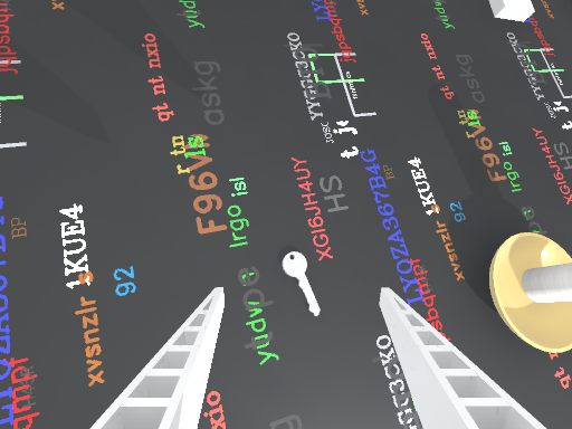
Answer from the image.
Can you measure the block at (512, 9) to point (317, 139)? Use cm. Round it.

32

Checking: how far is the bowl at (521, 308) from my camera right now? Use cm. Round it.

29

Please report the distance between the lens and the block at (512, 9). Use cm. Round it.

40

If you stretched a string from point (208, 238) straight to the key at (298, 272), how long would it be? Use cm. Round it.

7

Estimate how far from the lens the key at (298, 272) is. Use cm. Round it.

25

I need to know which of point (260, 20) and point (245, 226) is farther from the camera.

point (260, 20)

